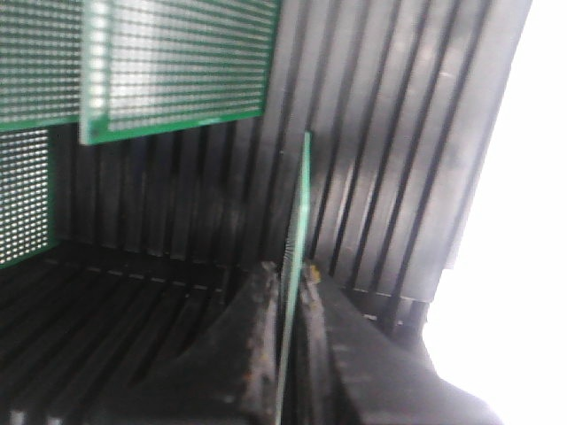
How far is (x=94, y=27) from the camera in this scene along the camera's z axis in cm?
8.7

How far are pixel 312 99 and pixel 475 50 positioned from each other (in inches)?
2.51

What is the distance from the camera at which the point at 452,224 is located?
18.2 centimetres

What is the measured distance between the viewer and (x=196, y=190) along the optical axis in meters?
0.197

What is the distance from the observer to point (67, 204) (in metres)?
0.201

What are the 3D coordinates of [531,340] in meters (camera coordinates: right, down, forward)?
(0.112, 0.067, 0.199)

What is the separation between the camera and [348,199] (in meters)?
0.188

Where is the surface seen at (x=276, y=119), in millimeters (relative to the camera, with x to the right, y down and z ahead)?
(-3, -30, 178)

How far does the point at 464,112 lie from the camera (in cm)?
16.8

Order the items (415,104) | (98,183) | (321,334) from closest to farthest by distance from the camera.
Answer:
(321,334) < (415,104) < (98,183)

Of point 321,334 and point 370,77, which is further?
point 370,77

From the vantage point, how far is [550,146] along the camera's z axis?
0.590 ft

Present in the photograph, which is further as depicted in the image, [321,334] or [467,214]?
[467,214]

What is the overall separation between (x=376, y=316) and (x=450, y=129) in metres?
0.086

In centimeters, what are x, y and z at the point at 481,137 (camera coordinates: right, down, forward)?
(7.6, -2.1, 16.9)

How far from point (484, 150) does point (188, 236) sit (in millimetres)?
130

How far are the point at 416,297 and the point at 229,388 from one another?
0.481 ft

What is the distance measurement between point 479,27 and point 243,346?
0.150 meters

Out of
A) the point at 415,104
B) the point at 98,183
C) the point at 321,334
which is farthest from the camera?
the point at 98,183

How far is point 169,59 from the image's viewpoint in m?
0.110

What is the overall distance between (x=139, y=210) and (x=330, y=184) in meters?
0.089

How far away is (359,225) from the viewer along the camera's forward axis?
18.8 cm

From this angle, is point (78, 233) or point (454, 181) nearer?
point (454, 181)
